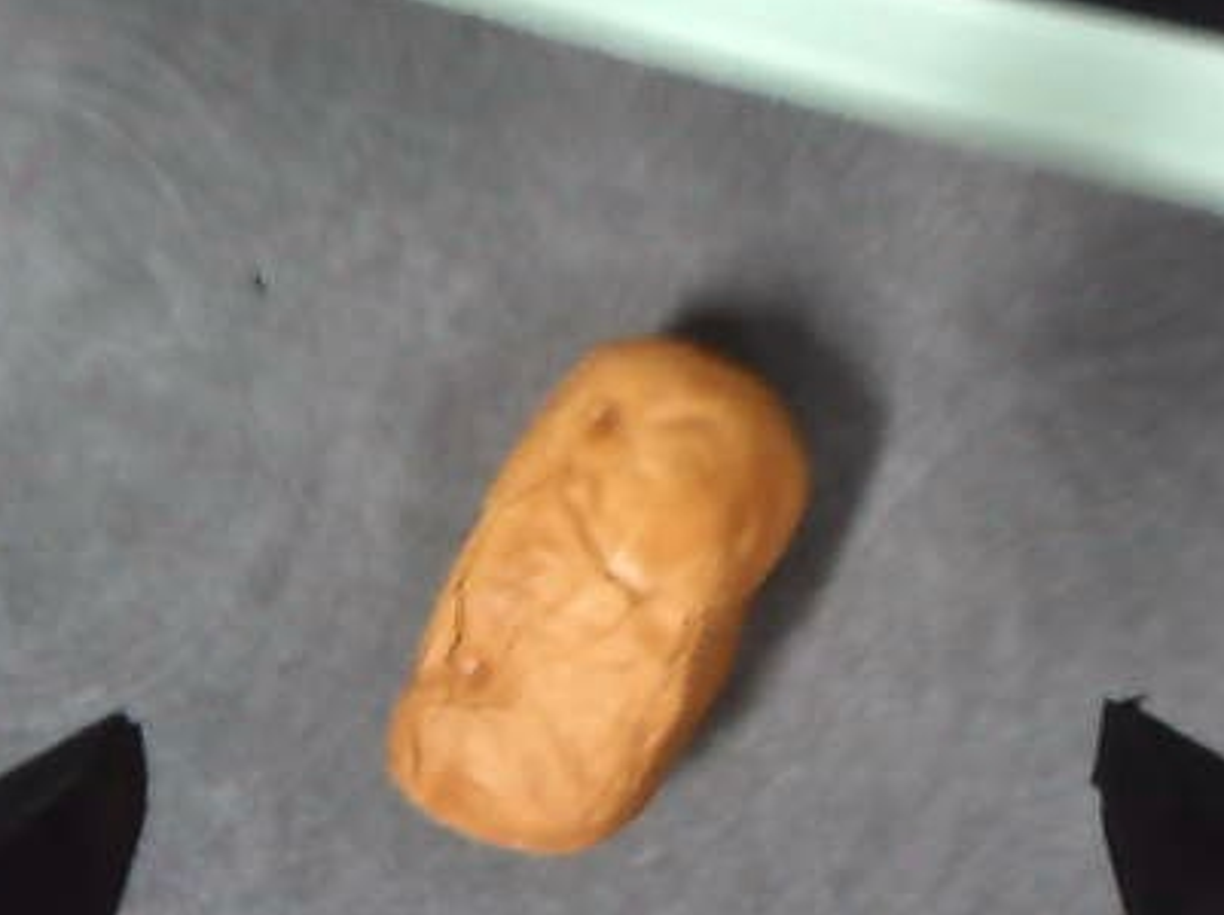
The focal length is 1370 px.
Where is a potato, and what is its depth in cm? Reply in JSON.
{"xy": [602, 590], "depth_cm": 21.5}
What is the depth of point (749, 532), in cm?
21.8
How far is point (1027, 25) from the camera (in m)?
0.189
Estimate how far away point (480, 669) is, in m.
0.222
